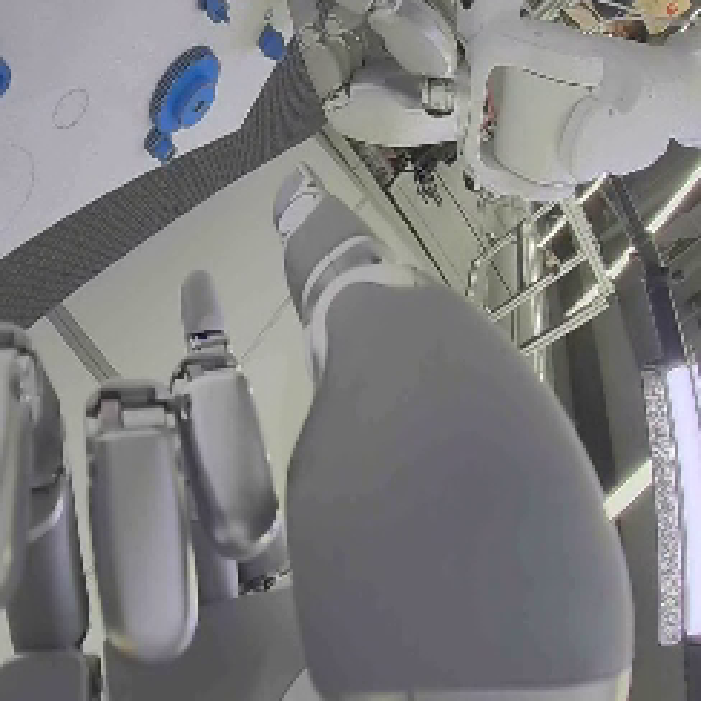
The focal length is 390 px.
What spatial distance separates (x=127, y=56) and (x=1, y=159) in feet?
0.287

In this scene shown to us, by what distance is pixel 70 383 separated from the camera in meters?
0.831

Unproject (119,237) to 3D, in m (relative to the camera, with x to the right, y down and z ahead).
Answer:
(-0.239, -0.097, 0.352)

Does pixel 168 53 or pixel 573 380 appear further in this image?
pixel 573 380

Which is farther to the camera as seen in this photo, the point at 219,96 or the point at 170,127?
the point at 219,96

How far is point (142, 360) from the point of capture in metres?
0.986

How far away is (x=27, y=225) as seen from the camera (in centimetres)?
19.6

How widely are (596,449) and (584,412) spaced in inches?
11.96

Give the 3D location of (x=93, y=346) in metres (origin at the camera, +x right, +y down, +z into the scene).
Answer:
(-0.689, -0.011, 0.901)

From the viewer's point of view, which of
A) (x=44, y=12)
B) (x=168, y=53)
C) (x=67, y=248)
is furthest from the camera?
(x=67, y=248)

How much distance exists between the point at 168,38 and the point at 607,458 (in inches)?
111.82

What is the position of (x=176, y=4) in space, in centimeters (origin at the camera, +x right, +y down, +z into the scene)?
(-9.9, -16.8, 18.2)

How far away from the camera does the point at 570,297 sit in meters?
2.819

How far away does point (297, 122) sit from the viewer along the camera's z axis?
61.9 centimetres

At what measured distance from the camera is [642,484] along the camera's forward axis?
1.294 m

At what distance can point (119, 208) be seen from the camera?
0.308 m

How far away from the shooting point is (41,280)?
26.1 cm

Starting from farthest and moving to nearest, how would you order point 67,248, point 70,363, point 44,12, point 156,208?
point 70,363, point 156,208, point 67,248, point 44,12

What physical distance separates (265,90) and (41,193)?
0.946ft

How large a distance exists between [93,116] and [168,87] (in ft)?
0.191

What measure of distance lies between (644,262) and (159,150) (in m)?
0.818

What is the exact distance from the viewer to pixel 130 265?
3.346 feet

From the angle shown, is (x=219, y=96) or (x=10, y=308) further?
(x=219, y=96)
